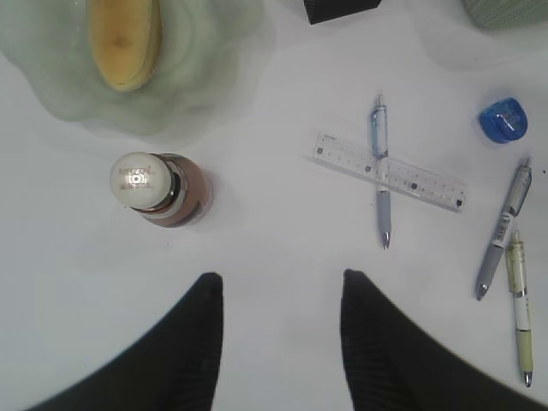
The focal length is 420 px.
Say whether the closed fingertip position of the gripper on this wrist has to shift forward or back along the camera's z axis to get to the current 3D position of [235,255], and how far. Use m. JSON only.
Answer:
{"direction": "forward", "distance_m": 0.280}

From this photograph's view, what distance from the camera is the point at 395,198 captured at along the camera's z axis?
0.413 metres

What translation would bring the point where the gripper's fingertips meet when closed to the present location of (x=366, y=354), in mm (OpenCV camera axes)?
(18, 4, -27)

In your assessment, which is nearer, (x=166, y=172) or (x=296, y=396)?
(x=166, y=172)

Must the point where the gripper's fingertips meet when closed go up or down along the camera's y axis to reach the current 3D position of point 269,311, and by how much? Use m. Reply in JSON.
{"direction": "down", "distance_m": 0.082}

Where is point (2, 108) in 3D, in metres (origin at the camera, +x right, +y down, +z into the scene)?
(-0.254, -0.077, 0.396)

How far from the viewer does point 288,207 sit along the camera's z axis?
406mm

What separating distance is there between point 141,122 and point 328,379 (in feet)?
0.980

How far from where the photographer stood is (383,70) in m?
0.420

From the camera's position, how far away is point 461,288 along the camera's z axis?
0.412 meters

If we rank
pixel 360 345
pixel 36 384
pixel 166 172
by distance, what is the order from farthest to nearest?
pixel 36 384, pixel 166 172, pixel 360 345

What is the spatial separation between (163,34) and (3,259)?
0.254 m

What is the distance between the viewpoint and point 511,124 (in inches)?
15.57

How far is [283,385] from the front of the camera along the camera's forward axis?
15.58 inches

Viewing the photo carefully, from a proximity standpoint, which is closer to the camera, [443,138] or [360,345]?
[360,345]

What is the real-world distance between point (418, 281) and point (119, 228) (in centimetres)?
28.9

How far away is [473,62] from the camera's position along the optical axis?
1.397 feet

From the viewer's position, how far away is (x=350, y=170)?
0.410m

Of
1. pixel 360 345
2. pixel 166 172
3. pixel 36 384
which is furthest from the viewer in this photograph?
pixel 36 384

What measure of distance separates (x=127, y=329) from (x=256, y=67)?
0.905 feet

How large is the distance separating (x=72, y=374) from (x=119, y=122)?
234 millimetres

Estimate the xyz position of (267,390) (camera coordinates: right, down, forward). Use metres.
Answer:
(-0.007, 0.186, 0.395)

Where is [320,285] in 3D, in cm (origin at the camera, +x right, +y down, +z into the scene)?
(4.4, 9.0, 40.3)

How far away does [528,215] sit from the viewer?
42.0 centimetres

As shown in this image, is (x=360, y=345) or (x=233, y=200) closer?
(x=360, y=345)

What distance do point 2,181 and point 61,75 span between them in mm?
113

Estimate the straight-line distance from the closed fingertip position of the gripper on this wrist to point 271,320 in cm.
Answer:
29.2
